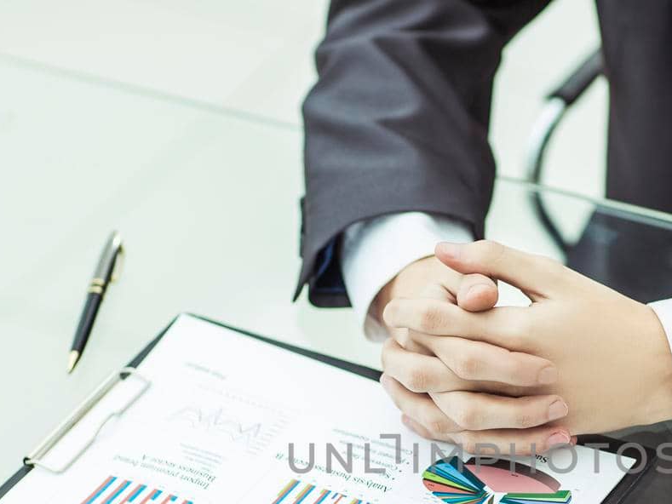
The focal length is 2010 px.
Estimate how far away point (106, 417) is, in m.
1.161
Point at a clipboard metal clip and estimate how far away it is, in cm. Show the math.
Pixel: (79, 417)
Endpoints: (28, 466), (138, 372)
Apparent size = √((138 - 28)² + (466 - 372)²) = 145 px
True size ≈ 8.3 cm
Distance = focal length · true size / apparent size = 2010 · 8.3 / 145 = 115.1 cm
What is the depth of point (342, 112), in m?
1.301
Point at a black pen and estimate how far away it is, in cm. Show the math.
Pixel: (96, 295)
Endpoints: (67, 372), (119, 233)
Apparent size = √((119 - 67)² + (372 - 233)²) = 148 px
True size ≈ 9.6 cm
Distance = focal length · true size / apparent size = 2010 · 9.6 / 148 = 130.4 cm
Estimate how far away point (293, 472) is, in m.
1.124
